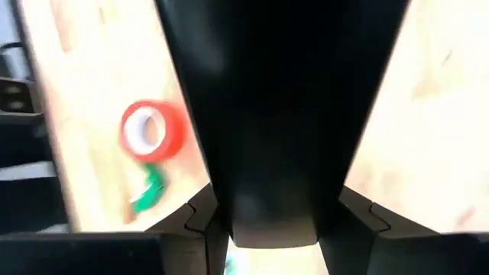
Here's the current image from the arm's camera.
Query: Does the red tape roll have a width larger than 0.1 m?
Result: no
